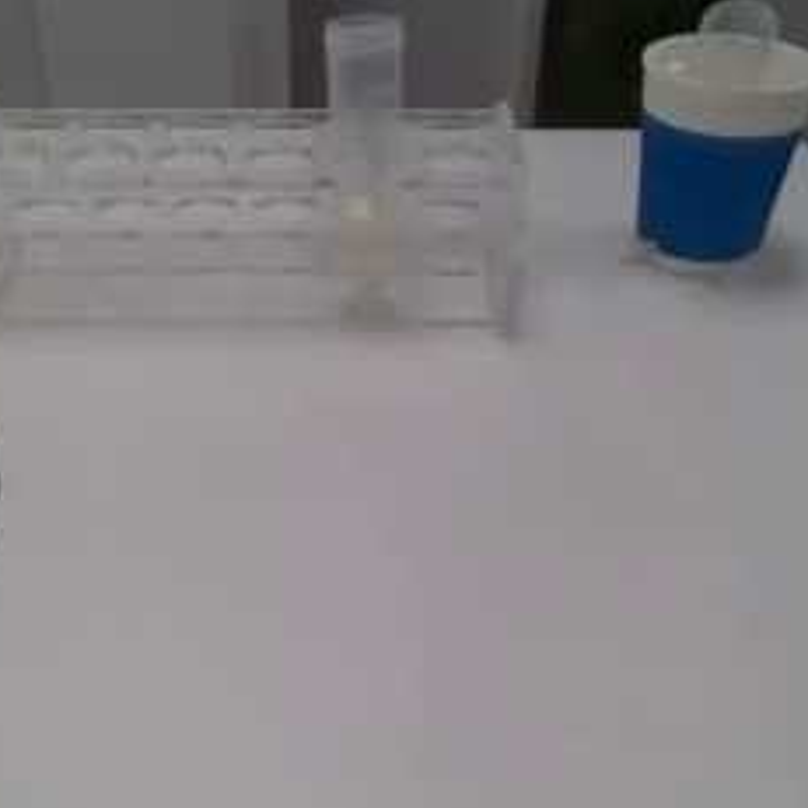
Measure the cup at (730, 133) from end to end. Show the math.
Actual span ≈ 11.4 cm
Edge pixels: (725, 259), (737, 0)
Span in pixels = √((737 - 725)² + (259 - 0)²) = 259 px
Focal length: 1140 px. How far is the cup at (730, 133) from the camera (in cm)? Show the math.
Depth = focal length · actual span / span in pixels = 1140 · 11.4 / 259 = 50.2 cm
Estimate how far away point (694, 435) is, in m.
0.428
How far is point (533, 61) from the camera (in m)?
1.215
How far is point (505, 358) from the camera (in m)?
0.472
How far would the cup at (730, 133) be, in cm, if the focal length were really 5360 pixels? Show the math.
Depth = focal length · actual span / span in pixels = 5360 · 11.4 / 259 = 235.9 cm
